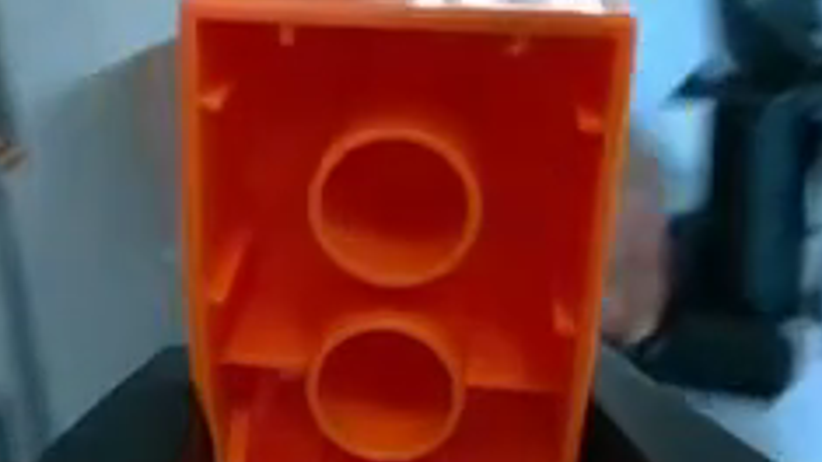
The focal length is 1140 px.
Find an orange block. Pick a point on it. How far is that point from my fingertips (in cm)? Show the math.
Where the fingertips would meet: pixel (377, 408), depth ≈ 11.0 cm
Orange block: pixel (390, 358), depth ≈ 9.3 cm
Ahead = object depth - fingertip depth = 9.3 - 11.0 = -1.7 cm
Right of the fingertips ≈ -0.1 cm
Down from the fingertips ≈ -0.7 cm
Total distance = √(ahead² + right² + down²) = √((-1.7)² + (-0.1)² + (-0.7)²) = 1.8 cm
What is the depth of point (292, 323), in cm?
9.2
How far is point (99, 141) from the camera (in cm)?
302.6
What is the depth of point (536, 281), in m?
0.089
